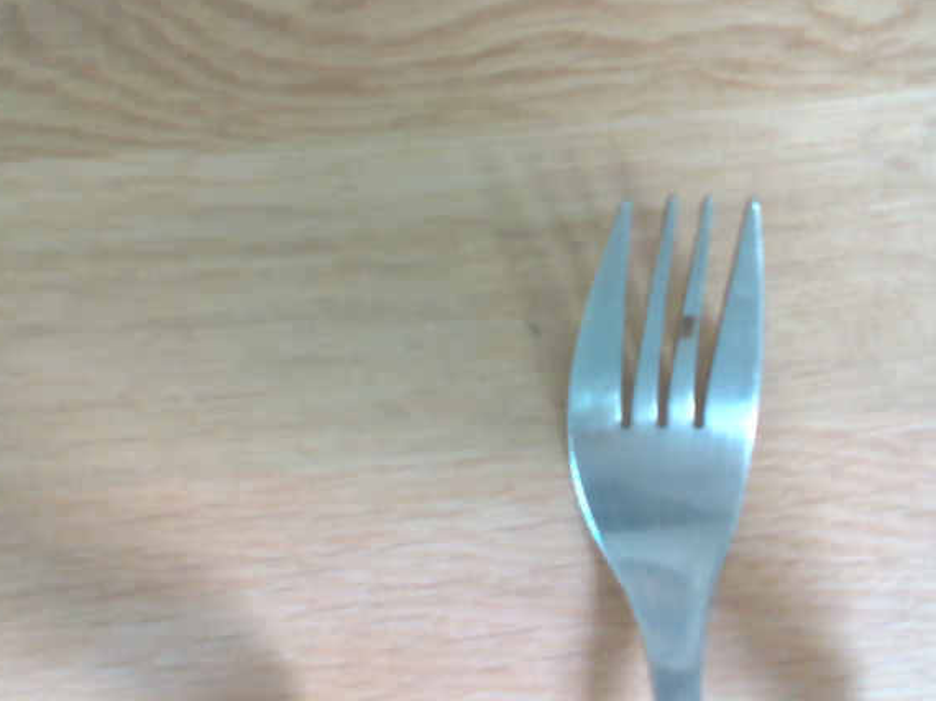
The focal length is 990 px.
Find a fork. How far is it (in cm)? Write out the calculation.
Location: (660, 483)
Edge pixels: (568, 440), (750, 454)
Span in pixels = √((750 − 568)² + (454 − 440)²) = 183 px
True span ≈ 2.7 cm
Depth = focal length × true span / span in pixels = 990 × 2.7 / 183 = 14.6 cm
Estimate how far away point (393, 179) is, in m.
0.155
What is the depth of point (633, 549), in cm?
15.1
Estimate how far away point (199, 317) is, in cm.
15.6
